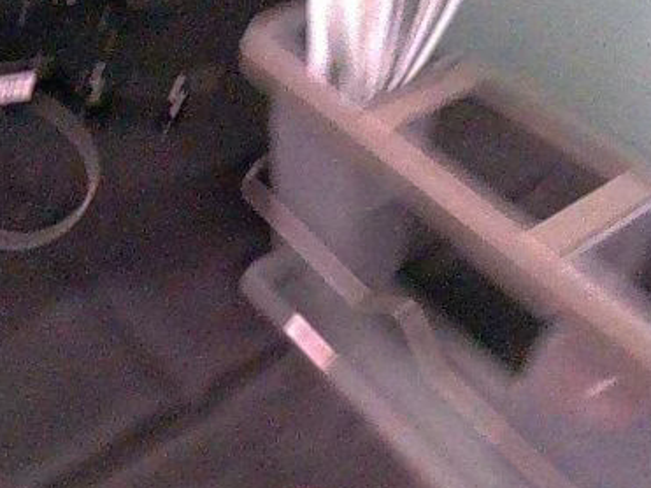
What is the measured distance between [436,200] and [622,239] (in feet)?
0.189

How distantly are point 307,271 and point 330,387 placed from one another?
7.4 centimetres

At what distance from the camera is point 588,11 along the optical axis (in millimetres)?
827

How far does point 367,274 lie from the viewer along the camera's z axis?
1.145ft

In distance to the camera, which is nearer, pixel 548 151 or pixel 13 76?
pixel 548 151

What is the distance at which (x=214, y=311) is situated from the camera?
15.47 inches

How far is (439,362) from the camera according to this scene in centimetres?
37.2

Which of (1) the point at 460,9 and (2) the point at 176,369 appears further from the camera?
(1) the point at 460,9

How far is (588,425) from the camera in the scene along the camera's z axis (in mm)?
237

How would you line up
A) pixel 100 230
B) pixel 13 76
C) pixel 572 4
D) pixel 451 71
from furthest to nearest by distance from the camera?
pixel 572 4, pixel 100 230, pixel 13 76, pixel 451 71

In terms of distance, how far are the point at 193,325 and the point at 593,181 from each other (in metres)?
0.227

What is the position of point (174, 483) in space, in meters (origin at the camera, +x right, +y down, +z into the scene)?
(-0.072, 0.115, 0.321)

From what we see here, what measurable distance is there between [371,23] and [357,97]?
0.110ft

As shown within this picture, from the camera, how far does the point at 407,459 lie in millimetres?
333

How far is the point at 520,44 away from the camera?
91.7 cm

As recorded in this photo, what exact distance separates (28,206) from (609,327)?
14.34 inches

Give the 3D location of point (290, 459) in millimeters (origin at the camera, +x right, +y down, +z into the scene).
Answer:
(-17, 106, 335)

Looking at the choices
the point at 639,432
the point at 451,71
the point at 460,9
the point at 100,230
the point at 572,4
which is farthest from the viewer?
the point at 460,9

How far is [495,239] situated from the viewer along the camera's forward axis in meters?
0.220

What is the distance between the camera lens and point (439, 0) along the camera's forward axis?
0.259 meters

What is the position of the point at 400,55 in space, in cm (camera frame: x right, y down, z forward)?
(2.8, -7.3, 27.7)

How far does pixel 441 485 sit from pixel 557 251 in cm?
15.5

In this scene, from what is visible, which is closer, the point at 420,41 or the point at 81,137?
the point at 420,41
